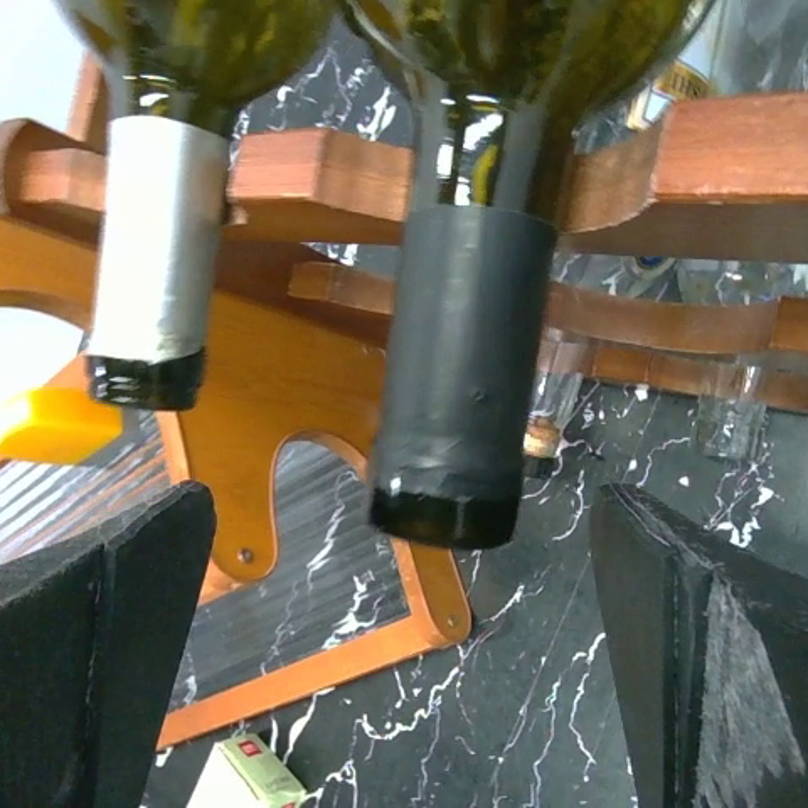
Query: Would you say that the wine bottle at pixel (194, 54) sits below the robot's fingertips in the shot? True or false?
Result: false
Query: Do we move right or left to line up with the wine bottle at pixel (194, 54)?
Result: left
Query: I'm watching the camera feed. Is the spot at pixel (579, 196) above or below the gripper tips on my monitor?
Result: above
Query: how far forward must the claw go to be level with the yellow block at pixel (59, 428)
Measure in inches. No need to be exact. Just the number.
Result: 5
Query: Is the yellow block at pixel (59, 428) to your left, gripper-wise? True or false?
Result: true
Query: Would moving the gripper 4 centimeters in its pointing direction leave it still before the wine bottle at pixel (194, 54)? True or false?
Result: true
